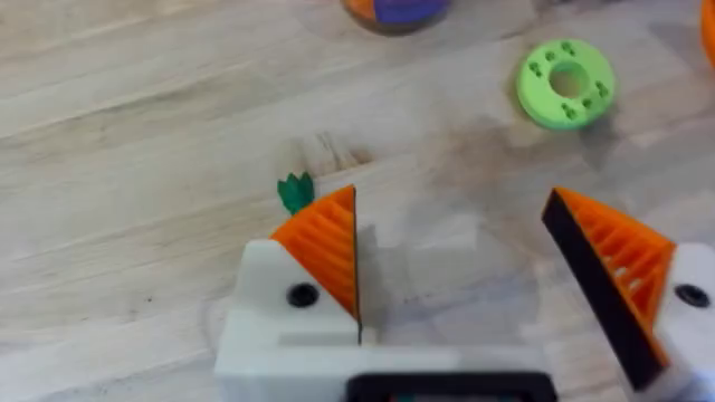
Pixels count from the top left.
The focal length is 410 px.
In this image, the depth of the bright-green disc is roughly 43.6cm.
Edge to edge, the bright-green disc spans 9.5cm.
